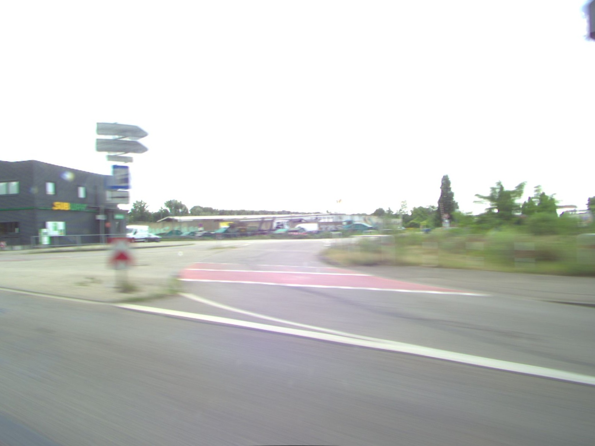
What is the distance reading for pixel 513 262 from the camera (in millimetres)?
11533

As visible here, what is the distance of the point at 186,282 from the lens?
10363mm

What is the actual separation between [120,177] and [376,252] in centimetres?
920

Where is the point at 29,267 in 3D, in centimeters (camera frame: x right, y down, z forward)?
(-1128, 181, 1524)

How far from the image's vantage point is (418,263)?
1307 centimetres

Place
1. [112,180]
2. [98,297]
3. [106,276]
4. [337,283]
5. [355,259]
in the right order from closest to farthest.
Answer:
[98,297] < [112,180] < [337,283] < [106,276] < [355,259]

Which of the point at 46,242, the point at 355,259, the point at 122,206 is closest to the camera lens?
the point at 122,206

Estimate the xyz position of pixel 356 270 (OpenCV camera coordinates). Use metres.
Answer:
(2.08, 1.62, 12.87)

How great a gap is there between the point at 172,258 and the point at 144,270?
14.9 ft

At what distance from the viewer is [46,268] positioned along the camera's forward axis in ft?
49.6

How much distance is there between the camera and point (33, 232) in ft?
102

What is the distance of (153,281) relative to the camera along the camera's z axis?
34.4 ft

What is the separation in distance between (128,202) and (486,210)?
39089 millimetres

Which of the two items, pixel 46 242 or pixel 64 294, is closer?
pixel 64 294

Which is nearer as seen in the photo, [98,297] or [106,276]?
[98,297]

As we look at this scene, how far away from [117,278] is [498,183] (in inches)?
1456

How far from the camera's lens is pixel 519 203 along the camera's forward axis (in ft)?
119

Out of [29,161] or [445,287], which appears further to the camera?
[29,161]

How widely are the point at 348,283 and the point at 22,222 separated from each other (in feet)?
108

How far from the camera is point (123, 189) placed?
890 cm

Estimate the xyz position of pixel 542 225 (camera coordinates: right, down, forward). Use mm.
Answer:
(20159, 187, 30346)

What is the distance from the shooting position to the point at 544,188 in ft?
118

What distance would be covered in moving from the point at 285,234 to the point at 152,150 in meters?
41.9
